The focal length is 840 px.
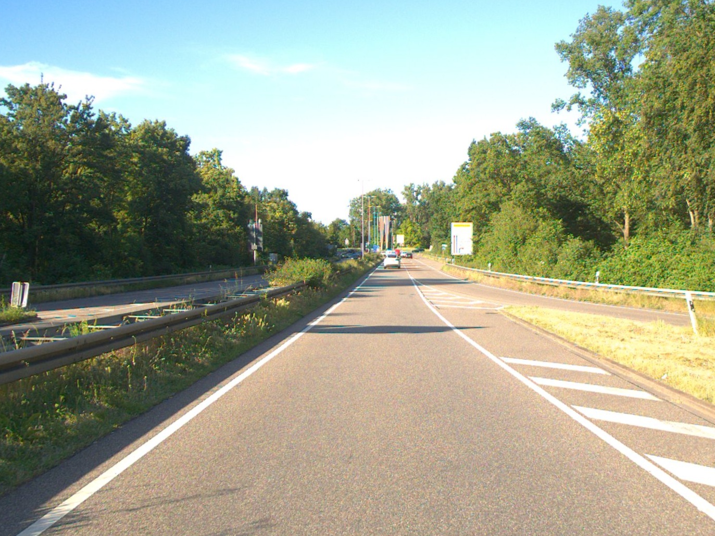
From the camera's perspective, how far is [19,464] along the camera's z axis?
6.57 meters

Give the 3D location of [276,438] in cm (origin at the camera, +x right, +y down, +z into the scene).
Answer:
(-72, 145, 758)

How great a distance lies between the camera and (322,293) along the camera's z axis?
34106 mm

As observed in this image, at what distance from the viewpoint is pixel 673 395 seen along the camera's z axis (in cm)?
1003

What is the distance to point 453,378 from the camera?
11438 mm

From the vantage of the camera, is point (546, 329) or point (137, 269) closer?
point (546, 329)

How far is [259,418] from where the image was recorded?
339 inches

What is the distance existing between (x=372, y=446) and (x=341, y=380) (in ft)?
13.4

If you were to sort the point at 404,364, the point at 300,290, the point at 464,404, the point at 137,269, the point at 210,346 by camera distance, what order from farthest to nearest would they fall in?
the point at 137,269 → the point at 300,290 → the point at 210,346 → the point at 404,364 → the point at 464,404

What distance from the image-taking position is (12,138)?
6437 centimetres

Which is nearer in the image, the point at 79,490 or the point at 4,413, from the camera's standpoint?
the point at 79,490

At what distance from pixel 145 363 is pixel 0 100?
5801cm

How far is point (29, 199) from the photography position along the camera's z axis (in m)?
57.2

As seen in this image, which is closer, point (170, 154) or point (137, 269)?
point (137, 269)

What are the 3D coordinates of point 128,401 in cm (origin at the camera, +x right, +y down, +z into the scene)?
(-245, 136, 919)

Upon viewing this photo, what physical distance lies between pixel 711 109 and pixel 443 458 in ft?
109

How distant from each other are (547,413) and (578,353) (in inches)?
251

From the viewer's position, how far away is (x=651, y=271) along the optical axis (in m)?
36.8

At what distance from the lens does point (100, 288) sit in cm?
4972

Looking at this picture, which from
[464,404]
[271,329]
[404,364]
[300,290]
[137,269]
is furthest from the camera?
[137,269]

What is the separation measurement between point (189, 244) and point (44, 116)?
19204 mm

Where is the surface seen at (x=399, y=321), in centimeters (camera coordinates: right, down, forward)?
(113, 139, 2260)

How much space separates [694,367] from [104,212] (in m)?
57.4
